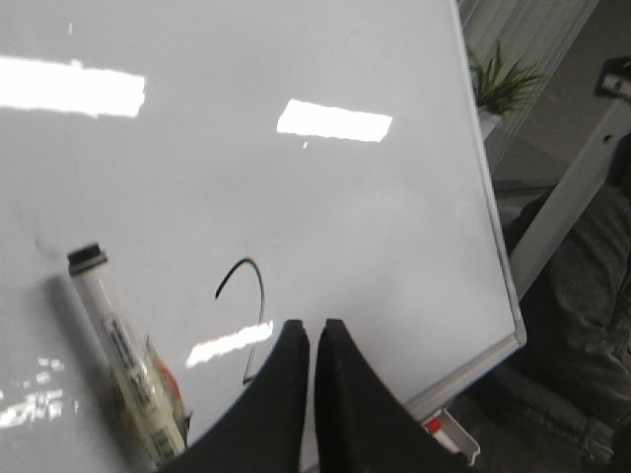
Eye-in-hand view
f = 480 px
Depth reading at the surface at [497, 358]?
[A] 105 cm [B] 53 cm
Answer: [B]
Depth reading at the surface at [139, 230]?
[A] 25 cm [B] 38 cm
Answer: [A]
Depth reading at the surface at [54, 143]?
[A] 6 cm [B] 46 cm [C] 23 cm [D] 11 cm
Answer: [C]
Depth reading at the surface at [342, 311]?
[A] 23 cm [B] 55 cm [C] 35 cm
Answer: [C]
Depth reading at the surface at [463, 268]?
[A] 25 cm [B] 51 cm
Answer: [B]
